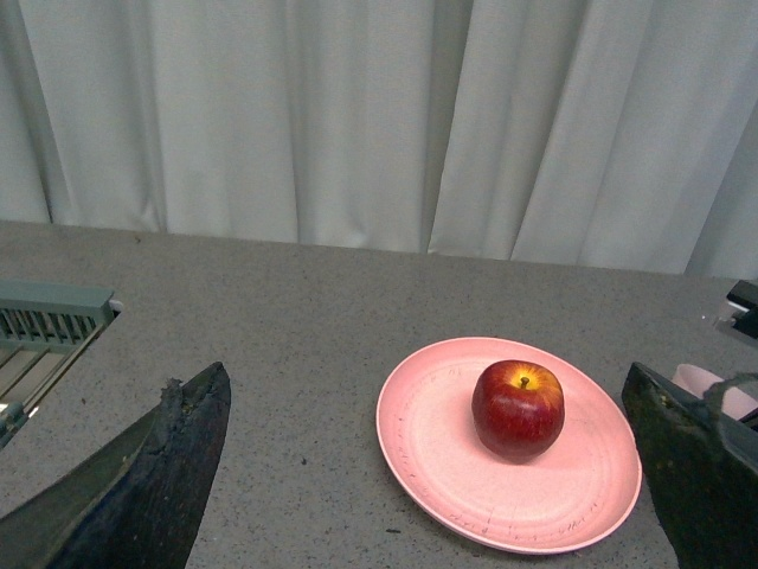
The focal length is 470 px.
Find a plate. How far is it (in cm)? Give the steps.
Location: (559, 503)
Endpoints: (384, 383), (631, 507)
Apparent span = sqrt((631 - 384)^2 + (507 - 383)^2) = 276 px
Physical span ≈ 22.4 cm
Distance from the camera = focal length * physical span / apparent span = 470 * 22.4 / 276 = 38.1 cm
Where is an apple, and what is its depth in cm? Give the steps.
Location: (516, 402)
Endpoints: (518, 360), (518, 460)
Apparent span = 460 - 360 = 100 px
Physical span ≈ 8.3 cm
Distance from the camera = focal length * physical span / apparent span = 470 * 8.3 / 100 = 39.0 cm
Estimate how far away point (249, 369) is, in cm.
50.7
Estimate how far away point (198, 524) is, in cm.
8.7
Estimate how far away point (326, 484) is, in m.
0.39
